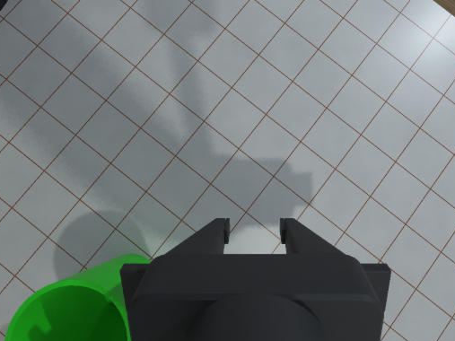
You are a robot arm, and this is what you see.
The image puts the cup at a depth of 20.5 centimeters.
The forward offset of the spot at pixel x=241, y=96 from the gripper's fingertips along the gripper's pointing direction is 10.0 centimeters.
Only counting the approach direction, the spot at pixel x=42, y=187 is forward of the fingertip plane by 6.1 centimeters.
